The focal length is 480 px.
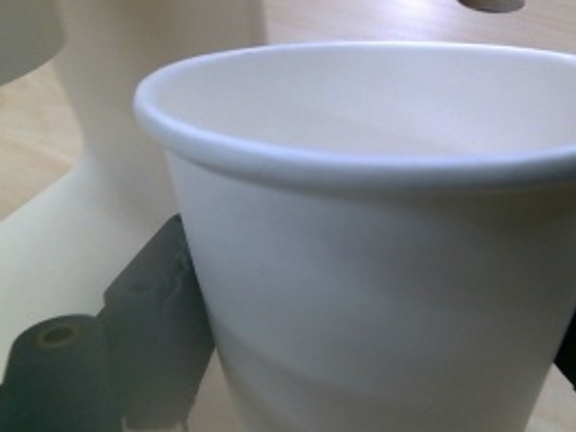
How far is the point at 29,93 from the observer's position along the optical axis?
11.38 inches

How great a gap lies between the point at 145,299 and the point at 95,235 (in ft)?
0.435

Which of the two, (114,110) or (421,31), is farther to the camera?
(421,31)

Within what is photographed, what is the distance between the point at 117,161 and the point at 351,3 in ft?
0.793

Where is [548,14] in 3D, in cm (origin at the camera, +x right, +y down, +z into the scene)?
(18.8, -14.6, 32.4)

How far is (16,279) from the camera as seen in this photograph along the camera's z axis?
0.180 m

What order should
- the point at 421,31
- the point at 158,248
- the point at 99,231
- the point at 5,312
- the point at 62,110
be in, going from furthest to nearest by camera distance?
the point at 421,31
the point at 62,110
the point at 99,231
the point at 5,312
the point at 158,248

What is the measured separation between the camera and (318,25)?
334 millimetres

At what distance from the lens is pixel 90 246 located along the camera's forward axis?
0.189 m

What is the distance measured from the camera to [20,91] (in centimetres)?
29.1

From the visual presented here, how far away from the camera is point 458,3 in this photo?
1.130 feet

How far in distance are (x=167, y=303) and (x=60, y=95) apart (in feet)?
0.828

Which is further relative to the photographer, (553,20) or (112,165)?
(553,20)

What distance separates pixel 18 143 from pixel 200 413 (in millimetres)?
181

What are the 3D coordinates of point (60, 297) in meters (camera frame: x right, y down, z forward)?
(-0.079, 0.028, 0.173)

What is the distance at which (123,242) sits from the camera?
0.189 metres

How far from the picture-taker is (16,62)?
97 millimetres

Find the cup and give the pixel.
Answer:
(404, 264)
